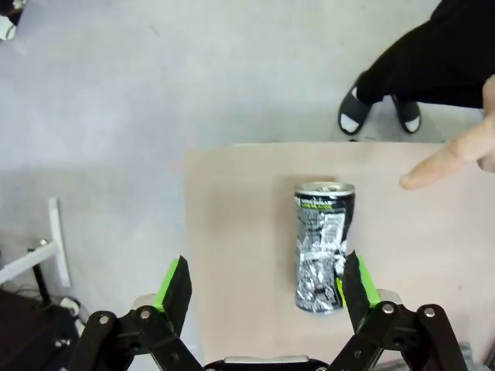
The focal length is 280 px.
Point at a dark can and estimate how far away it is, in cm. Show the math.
Location: (324, 246)
Endpoints: (297, 247), (346, 247)
Size in pixels = 346 - 297 = 49 px
True size ≈ 4.1 cm
Depth = focal length × true size / size in pixels = 280 × 4.1 / 49 = 23.4 cm
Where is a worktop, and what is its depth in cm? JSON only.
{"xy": [231, 232], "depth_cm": 26.3}
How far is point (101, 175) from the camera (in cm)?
115.9
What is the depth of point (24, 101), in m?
1.121
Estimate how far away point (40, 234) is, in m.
1.221
